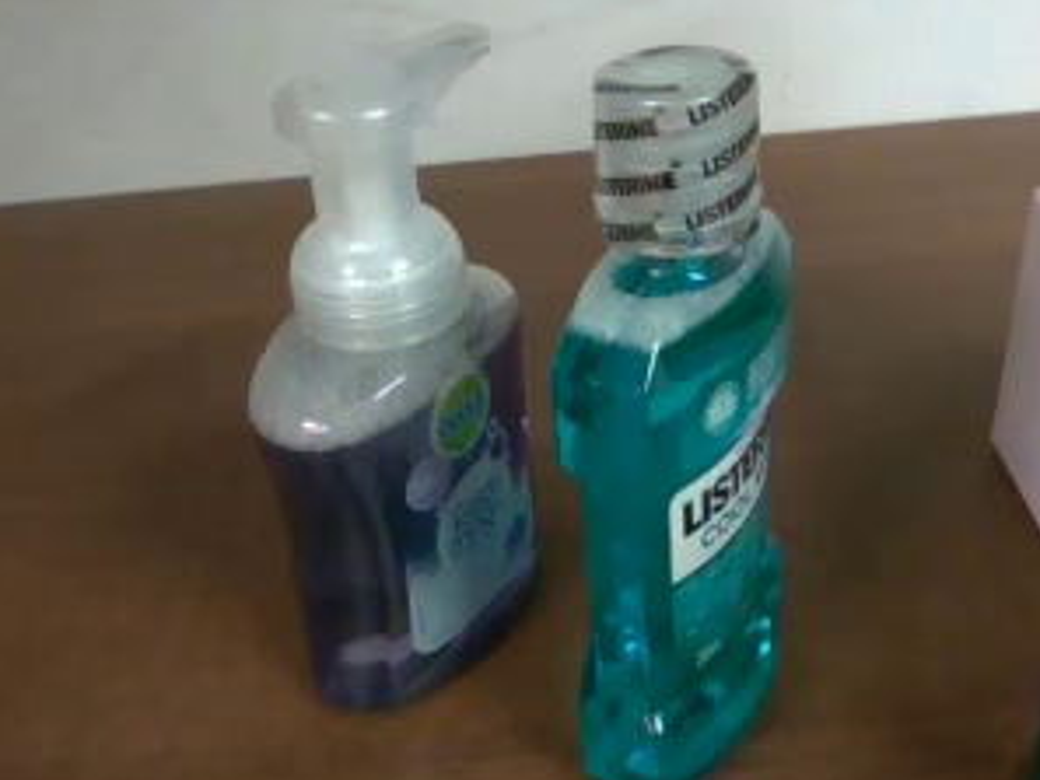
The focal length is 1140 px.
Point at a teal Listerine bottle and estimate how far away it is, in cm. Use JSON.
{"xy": [674, 348], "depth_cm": 21.1}
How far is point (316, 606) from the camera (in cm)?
29.3
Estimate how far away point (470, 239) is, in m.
0.546
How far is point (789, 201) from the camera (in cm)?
54.6
